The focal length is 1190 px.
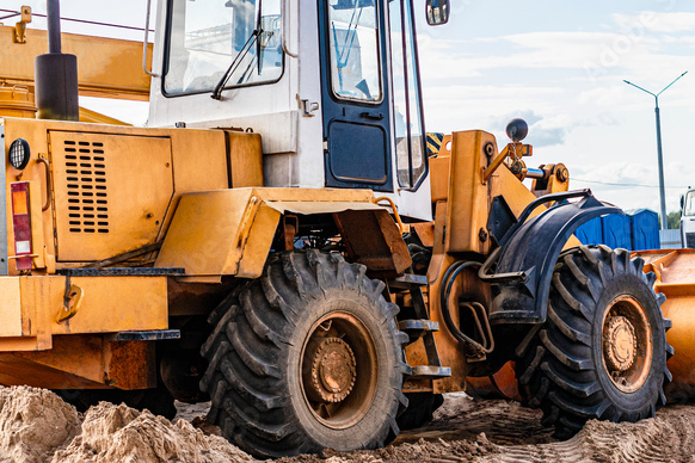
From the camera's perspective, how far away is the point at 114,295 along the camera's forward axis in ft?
20.2

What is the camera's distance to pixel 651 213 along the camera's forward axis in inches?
806

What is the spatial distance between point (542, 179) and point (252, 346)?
4437 millimetres

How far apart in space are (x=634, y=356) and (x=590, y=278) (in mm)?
854

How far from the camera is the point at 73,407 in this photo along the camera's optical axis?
23.4 feet

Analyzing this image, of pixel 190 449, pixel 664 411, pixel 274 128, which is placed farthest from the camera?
pixel 664 411

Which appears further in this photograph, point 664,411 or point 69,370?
point 664,411

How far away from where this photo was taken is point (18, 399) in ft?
22.7

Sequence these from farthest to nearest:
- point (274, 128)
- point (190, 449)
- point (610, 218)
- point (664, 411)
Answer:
point (610, 218)
point (664, 411)
point (274, 128)
point (190, 449)

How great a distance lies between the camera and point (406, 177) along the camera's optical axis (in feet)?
26.4

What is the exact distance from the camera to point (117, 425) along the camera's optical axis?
6.22 meters

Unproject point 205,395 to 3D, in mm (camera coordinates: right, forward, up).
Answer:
(-830, 6981, -963)

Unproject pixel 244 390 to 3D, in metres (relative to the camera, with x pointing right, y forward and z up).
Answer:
(-0.56, 6.47, -0.87)

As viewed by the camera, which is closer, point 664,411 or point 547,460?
point 547,460

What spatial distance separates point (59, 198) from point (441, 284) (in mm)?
2998

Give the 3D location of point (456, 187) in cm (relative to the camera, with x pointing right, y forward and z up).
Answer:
(80, 875, 32)

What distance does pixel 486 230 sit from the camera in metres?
8.76

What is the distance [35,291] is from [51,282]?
4.1 inches

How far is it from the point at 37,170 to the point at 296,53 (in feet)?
6.02

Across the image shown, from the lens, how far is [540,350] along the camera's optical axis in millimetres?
8512

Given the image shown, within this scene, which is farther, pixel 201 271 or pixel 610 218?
pixel 610 218

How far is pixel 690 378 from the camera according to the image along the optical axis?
9.83 metres

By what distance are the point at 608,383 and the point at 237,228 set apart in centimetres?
341
